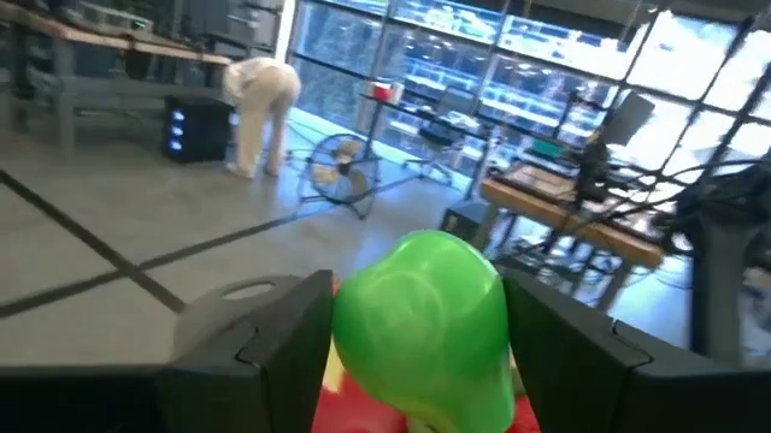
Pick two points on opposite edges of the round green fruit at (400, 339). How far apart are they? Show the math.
True span ≈ 4.3 cm
Edge pixels: (336, 349), (508, 324)
Span in the image = √((508 − 336)² + (349 − 324)²) = 174 px
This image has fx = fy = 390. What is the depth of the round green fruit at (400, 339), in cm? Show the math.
Depth = focal length × true span / span in the image = 390 × 4.3 / 174 = 9.6 cm
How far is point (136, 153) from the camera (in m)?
3.02
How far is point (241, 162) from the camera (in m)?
3.17
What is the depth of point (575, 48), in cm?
377.5
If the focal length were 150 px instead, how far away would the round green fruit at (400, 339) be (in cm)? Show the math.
Depth = focal length × true span / span in the image = 150 × 4.3 / 174 = 3.7 cm
